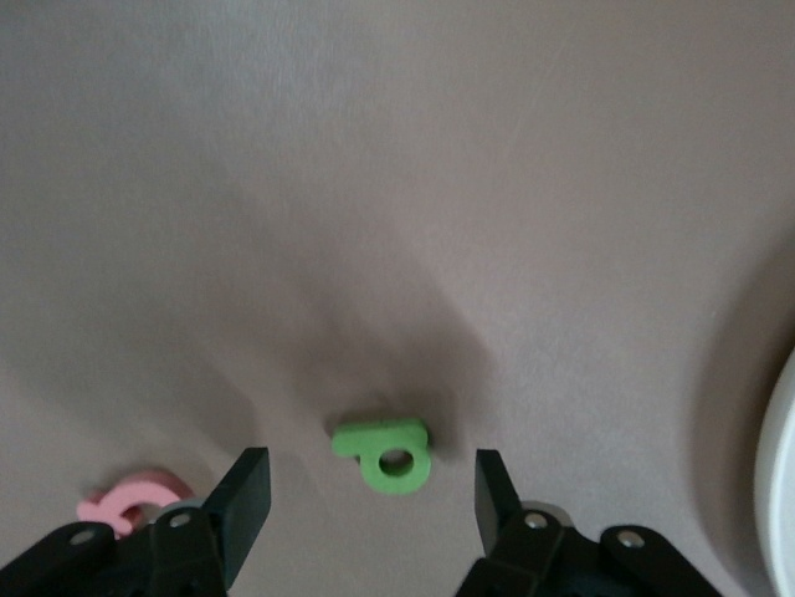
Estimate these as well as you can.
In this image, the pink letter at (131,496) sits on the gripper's left.
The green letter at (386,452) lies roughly 0.013 m from the fingertips.
